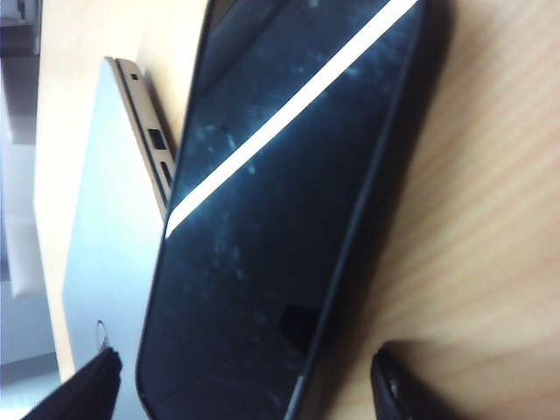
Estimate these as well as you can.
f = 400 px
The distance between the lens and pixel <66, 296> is 397 mm.
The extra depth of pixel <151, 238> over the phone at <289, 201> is 78 mm.
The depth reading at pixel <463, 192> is 82 mm.
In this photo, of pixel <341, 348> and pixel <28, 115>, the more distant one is pixel <28, 115>.
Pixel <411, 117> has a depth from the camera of 90 mm.
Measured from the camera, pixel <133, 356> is 220 mm away.
